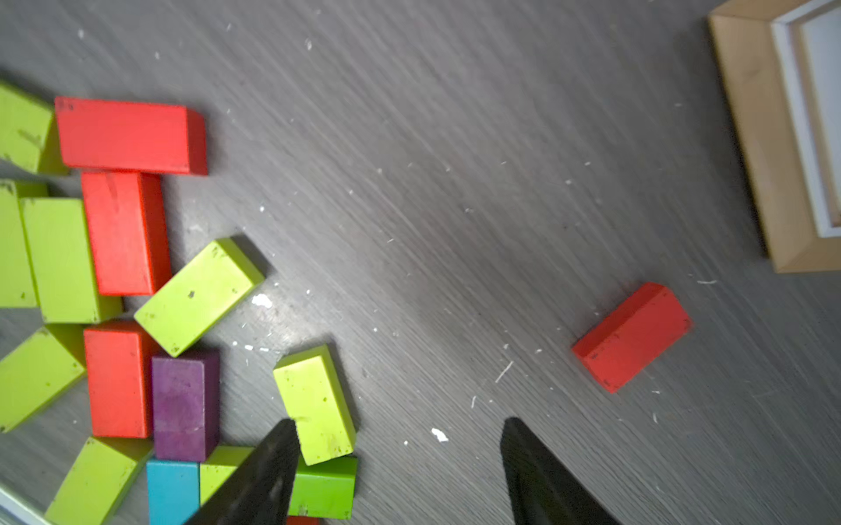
I want to know how far the lime green block located at [71, 301] is from the camera.
I'd say 155 millimetres.

Distance of the lime green block located at [71, 301] relative to the red block located at [649, 321]?
I get 317 millimetres.

Let me know the length of the red block located at [649, 321].
Estimated 62 millimetres.

